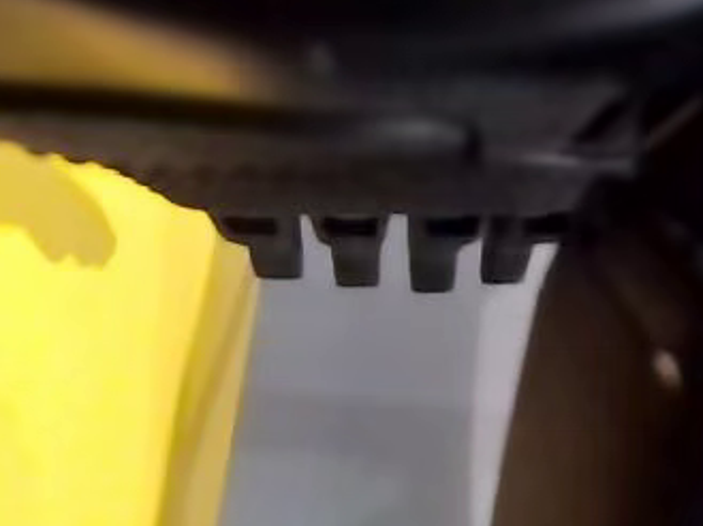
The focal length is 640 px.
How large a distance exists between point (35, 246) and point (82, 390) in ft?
0.194

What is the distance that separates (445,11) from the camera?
46mm

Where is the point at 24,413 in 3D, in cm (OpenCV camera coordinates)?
(-9.2, 4.3, 18.5)

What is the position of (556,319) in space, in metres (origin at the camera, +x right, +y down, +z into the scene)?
(0.019, 0.005, 0.057)

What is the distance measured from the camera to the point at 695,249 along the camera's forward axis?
0.138 ft

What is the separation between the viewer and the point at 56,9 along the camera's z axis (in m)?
0.047

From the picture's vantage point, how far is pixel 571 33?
0.149ft

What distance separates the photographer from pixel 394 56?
1.86 inches

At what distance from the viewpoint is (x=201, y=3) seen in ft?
0.152

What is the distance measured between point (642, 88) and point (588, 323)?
18 millimetres

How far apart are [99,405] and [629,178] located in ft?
0.741

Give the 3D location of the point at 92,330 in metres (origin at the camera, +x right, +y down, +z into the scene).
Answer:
(-0.090, 0.024, 0.229)

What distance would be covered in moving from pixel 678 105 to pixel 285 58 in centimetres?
2.9

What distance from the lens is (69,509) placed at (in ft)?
0.714

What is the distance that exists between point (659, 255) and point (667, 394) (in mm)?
10

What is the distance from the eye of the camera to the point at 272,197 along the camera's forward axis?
2.71 inches

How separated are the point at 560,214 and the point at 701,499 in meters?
0.036

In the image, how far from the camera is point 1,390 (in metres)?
0.173
